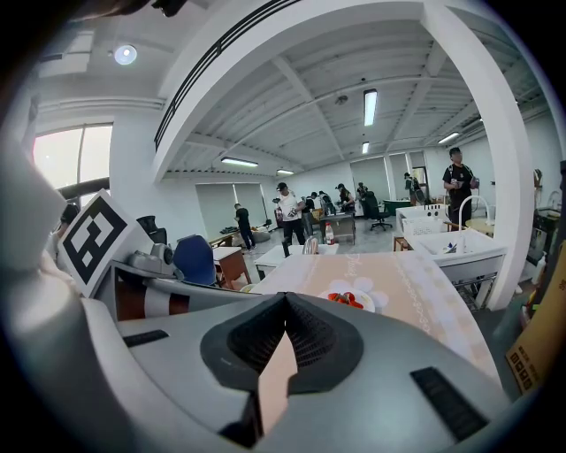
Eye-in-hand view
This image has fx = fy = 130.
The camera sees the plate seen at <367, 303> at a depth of 28.0 centimeters.
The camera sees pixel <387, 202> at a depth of 417.9 centimeters.
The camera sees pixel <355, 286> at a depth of 36.0 centimeters.
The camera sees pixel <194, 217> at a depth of 353.9 centimeters.
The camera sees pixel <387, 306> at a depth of 24.8 centimeters.
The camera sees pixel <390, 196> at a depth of 436.9 centimeters.
